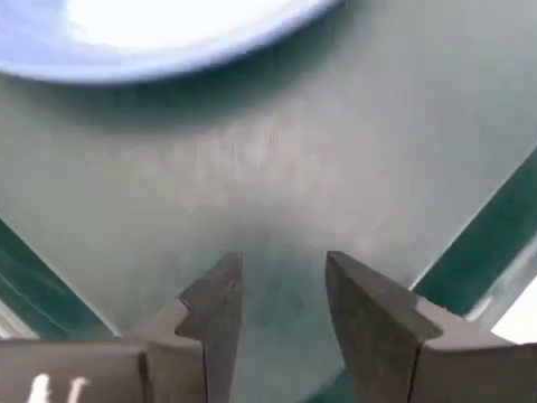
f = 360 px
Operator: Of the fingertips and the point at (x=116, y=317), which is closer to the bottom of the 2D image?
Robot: the point at (x=116, y=317)
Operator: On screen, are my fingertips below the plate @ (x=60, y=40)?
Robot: yes
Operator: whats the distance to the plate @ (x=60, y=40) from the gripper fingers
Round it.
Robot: about 12 cm
